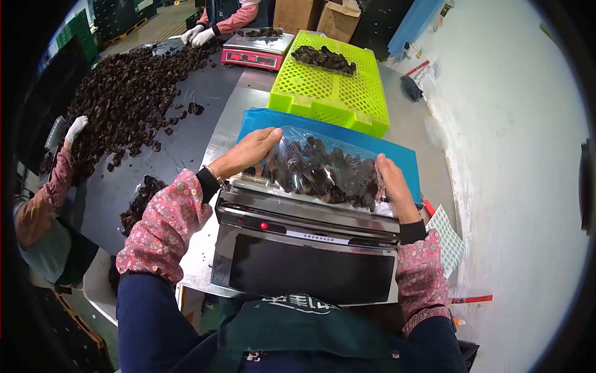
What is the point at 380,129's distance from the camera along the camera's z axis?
532 millimetres

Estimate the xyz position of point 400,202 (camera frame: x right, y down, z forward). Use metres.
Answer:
(0.184, 0.030, 0.331)

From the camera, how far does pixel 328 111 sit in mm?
526

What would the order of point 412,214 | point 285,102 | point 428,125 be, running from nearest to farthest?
1. point 412,214
2. point 285,102
3. point 428,125

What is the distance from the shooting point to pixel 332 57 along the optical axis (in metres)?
0.541

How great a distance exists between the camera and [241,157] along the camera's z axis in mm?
296

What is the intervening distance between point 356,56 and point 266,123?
54.2 centimetres

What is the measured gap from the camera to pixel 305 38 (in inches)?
25.03

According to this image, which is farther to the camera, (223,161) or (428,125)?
(428,125)

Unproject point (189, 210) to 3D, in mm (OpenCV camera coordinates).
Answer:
(-175, 37, 255)

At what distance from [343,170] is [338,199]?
5.9 cm

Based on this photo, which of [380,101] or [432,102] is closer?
[380,101]

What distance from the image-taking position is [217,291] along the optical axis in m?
0.422

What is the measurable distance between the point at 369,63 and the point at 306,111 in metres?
0.433

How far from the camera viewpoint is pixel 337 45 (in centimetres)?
65.1

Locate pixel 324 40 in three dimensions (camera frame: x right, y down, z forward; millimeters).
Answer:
(89, -638, 653)

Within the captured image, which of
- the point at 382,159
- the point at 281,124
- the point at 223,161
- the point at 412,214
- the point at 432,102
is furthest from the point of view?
the point at 432,102

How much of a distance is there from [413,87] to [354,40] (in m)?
0.837

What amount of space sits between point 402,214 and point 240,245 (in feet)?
1.104

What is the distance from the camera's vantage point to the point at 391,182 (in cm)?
34.0

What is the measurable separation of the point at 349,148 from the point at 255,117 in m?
0.239

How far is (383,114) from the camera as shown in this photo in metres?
0.531
